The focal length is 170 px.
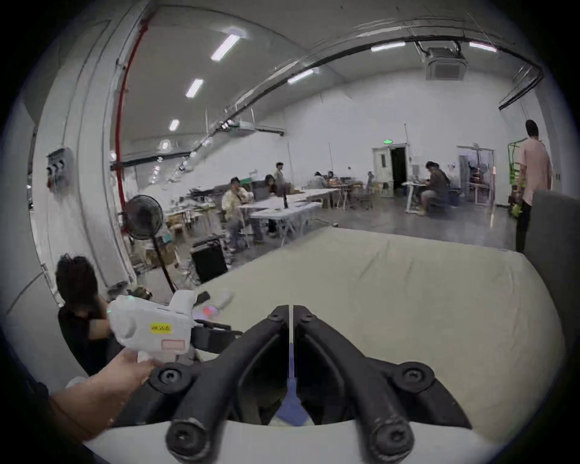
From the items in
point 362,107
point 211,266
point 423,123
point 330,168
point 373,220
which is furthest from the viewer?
point 330,168

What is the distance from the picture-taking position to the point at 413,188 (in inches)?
141.37

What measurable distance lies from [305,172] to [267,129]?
306.9 centimetres

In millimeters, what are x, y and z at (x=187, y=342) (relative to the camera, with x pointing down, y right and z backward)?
(156, -146, -183)

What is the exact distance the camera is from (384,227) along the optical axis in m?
3.009

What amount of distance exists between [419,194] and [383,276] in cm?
409.0

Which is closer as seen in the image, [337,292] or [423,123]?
[337,292]

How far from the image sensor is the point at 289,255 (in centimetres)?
119.4

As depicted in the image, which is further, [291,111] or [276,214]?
[291,111]

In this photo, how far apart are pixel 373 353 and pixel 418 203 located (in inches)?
179.37

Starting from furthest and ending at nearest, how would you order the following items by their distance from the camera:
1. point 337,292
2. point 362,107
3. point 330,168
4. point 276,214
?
point 330,168, point 362,107, point 276,214, point 337,292

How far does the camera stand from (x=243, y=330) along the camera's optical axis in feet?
1.876

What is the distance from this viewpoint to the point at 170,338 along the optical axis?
6.55 inches

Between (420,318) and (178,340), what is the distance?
712 mm

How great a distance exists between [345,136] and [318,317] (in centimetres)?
783.1

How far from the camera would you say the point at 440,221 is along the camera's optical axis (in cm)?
283.4

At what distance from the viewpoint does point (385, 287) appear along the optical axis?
67.8 cm

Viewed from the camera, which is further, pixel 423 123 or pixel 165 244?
pixel 423 123

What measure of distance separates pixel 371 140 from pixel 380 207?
323.4 centimetres

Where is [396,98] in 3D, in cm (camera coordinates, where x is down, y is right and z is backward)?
(-523.8, 416.6, -445.2)

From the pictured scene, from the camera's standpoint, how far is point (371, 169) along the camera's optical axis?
6.291m

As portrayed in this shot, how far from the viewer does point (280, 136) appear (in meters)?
8.836

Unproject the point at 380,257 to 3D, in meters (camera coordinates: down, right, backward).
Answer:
(0.153, 0.551, -0.943)
